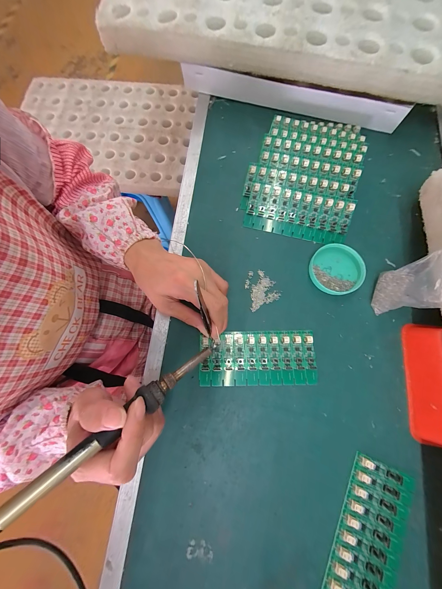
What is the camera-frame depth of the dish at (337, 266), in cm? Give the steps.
Edges: (308, 269), (366, 269)
True span across the view ≈ 7.5 cm
Span in the image = 366 - 308 = 58 px
Focal length ≈ 220 px
Distance from the camera = focal length · true span / span in the image = 220 · 7.5 / 58 = 28.4 cm
